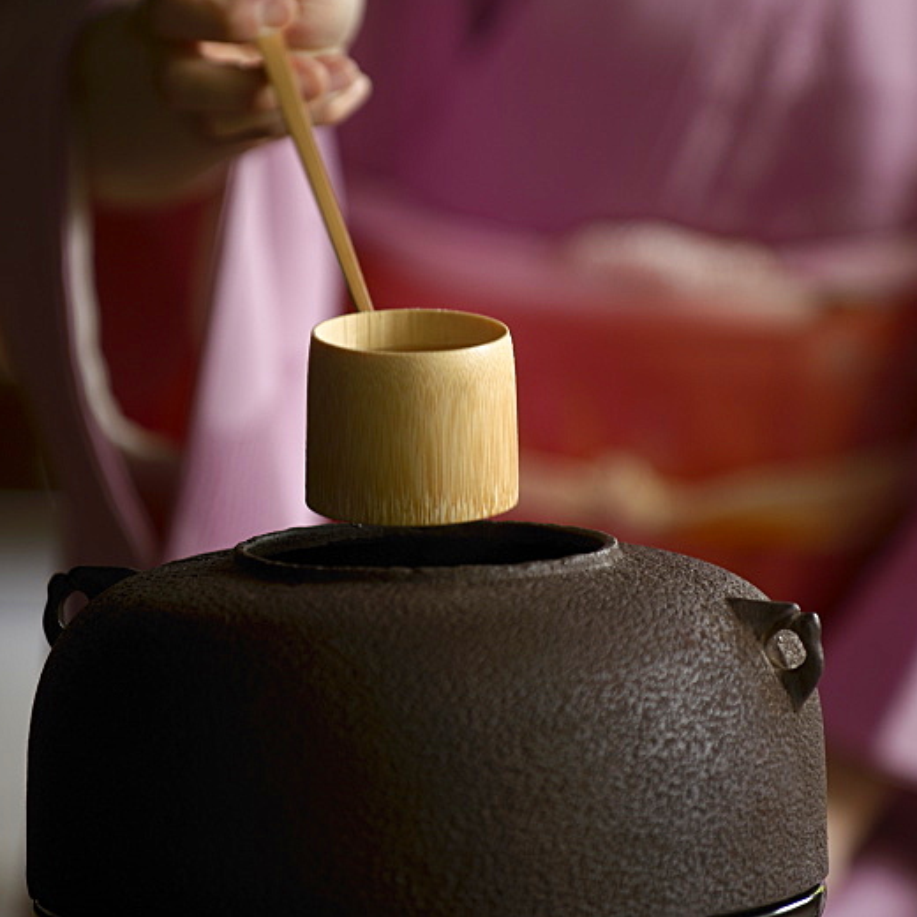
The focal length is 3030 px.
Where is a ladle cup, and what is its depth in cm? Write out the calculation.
Position in the image: (411, 418)
Edge pixels: (402, 526), (420, 309)
Span in pixels = √((420 - 402)² + (526 - 309)²) = 218 px
Physical span ≈ 6.3 cm
Depth = focal length × physical span / span in pixels = 3030 × 6.3 / 218 = 87.6 cm
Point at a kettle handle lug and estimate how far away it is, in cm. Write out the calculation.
Position in the image: (789, 623)
Edge pixels: (743, 596), (815, 688)
Span in pixels = √((815 - 743)² + (688 - 596)²) = 117 px
Physical span ≈ 3.4 cm
Depth = focal length × physical span / span in pixels = 3030 × 3.4 / 117 = 88.1 cm
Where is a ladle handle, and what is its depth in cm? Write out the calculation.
Position in the image: (313, 161)
Edge pixels: (263, 30), (365, 309)
Span in pixels = √((365 - 263)² + (309 - 30)²) = 297 px
Physical span ≈ 9.2 cm
Depth = focal length × physical span / span in pixels = 3030 × 9.2 / 297 = 93.9 cm
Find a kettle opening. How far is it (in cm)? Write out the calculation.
Position in the image: (424, 547)
Edge pixels: (237, 551), (614, 540)
Span in pixels = √((614 - 237)² + (551 - 540)²) = 377 px
Physical span ≈ 11.8 cm
Depth = focal length × physical span / span in pixels = 3030 × 11.8 / 377 = 94.8 cm
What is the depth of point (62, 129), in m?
1.114
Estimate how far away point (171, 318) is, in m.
1.247
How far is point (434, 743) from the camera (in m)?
0.820
